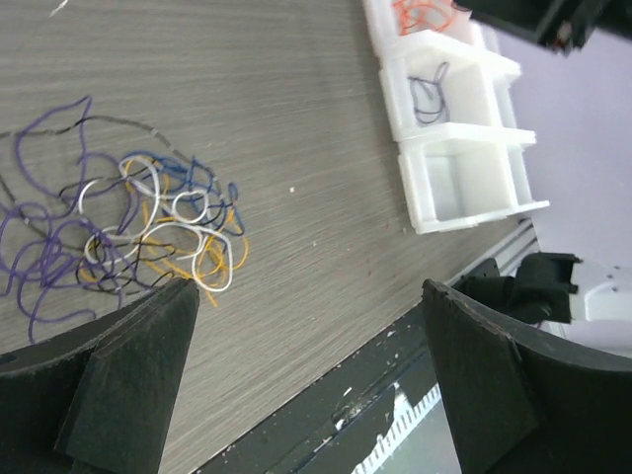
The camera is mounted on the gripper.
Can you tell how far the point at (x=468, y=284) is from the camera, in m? 0.574 m
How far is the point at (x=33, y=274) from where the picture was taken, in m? 0.254 m
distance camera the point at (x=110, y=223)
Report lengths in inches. 11.4 in
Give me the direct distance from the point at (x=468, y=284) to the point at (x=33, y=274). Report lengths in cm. 52.5 cm
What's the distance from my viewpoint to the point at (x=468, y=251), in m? 0.614 m
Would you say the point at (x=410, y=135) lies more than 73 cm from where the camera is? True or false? false
